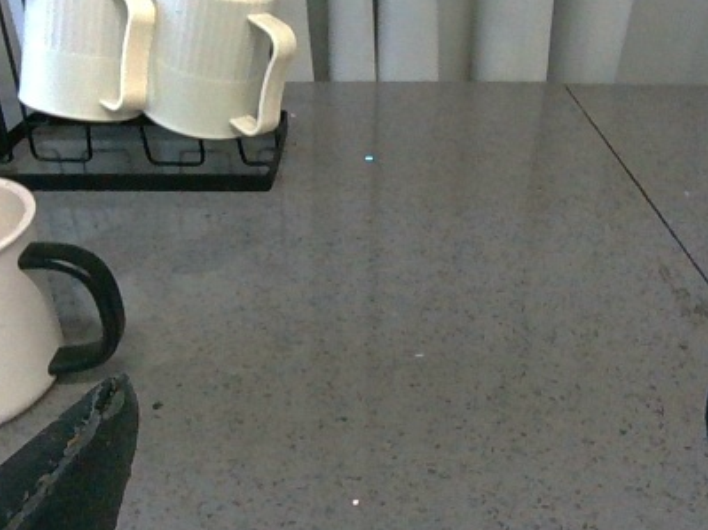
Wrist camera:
**Question:** Need depth of the point at [220, 66] from the camera.
**Answer:** 0.431 m.

**Question:** Measure the straight-line distance from the point at [504, 346] to the point at [109, 89].
**Answer:** 0.295 m.

**Question:** Can you tell how far the point at [492, 234] is from the camera?
**Answer:** 0.451 m.

**Question:** Guess how far the point at [345, 85] is from the lens.
**Answer:** 0.708 m.

**Question:** What depth would a depth sensor at the camera report for the point at [109, 89]?
**Answer:** 0.450 m.

